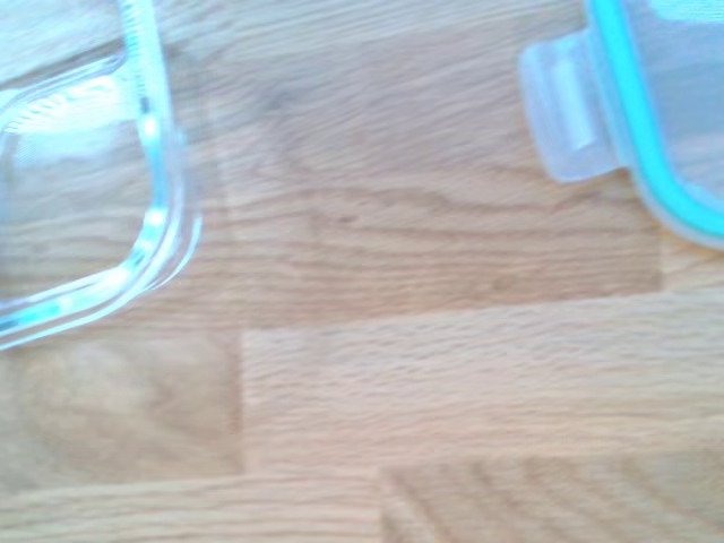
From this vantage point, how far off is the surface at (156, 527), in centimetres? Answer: 25.2 centimetres
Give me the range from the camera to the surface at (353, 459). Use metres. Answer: 0.241 metres
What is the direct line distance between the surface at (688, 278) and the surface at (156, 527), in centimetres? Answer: 20.7 centimetres
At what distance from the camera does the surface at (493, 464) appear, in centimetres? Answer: 23.4 centimetres
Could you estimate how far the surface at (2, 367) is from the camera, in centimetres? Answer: 26.7 centimetres
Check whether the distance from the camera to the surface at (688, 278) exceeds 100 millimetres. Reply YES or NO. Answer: YES
